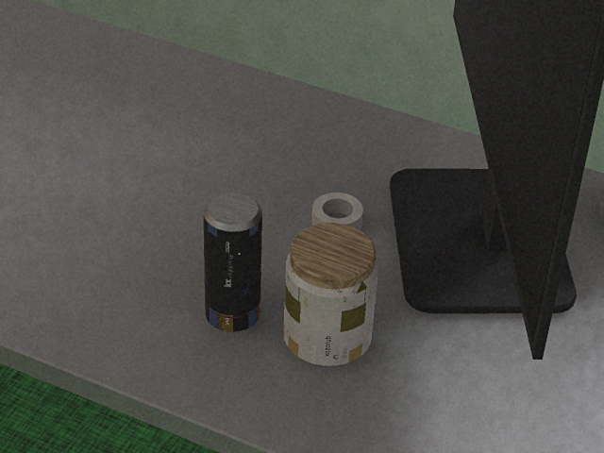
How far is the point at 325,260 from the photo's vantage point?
117.3cm

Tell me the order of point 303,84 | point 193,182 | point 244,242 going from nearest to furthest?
point 244,242, point 193,182, point 303,84

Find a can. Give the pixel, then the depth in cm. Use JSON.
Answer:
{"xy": [232, 261], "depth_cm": 119.5}

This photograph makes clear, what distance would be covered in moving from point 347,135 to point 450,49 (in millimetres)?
389

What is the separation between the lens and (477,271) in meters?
1.322

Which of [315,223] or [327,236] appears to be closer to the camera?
[327,236]

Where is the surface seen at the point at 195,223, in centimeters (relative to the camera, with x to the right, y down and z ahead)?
(-11.0, -0.3, 137.8)

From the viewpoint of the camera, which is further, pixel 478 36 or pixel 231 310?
pixel 478 36

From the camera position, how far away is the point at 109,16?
2.079m

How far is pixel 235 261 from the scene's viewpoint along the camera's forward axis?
119.5cm

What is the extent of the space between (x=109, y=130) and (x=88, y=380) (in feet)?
1.248

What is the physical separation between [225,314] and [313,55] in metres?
0.785

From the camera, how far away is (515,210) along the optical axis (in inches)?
45.94

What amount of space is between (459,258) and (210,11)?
793 millimetres

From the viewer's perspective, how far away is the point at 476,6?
1.362m

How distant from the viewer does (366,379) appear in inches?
47.96

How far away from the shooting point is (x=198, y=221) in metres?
1.381

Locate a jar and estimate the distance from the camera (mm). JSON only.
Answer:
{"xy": [329, 293], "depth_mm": 1166}

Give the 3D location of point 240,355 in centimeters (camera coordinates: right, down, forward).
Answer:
(-5.8, 12.0, 123.6)
